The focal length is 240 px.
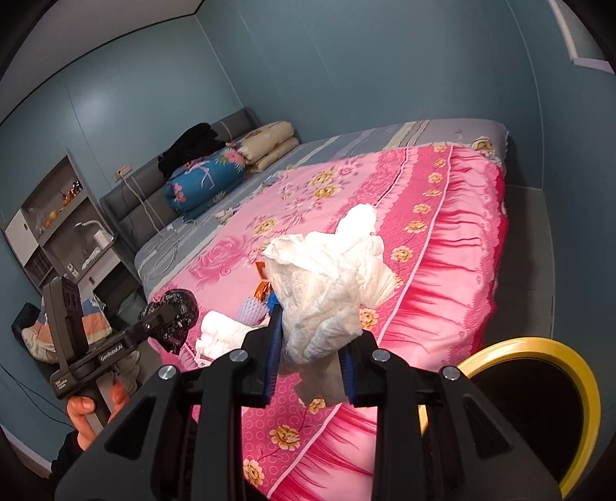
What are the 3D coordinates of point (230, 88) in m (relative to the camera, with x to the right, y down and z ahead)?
(-0.906, -1.840, 2.121)

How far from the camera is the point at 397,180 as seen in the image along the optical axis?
737 mm

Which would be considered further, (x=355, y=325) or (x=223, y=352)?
(x=223, y=352)

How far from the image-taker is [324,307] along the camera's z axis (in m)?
0.086

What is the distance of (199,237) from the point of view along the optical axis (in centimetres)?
122.4

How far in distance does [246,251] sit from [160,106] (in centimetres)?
205.1

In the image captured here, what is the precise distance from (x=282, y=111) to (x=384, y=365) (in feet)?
7.958

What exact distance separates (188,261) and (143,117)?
175.0 centimetres

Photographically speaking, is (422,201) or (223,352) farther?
(422,201)

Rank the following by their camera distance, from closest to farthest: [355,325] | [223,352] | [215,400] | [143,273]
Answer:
1. [215,400]
2. [355,325]
3. [223,352]
4. [143,273]

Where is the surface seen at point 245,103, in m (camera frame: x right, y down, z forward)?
(-0.728, -1.653, 2.228)

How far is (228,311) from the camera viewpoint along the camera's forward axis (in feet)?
1.970

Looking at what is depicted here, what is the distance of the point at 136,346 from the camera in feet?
0.536

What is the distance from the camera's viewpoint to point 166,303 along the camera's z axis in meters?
0.224

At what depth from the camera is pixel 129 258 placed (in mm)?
1541

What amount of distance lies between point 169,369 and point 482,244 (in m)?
0.529

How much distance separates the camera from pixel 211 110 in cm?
205.7

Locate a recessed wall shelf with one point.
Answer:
(57, 215)
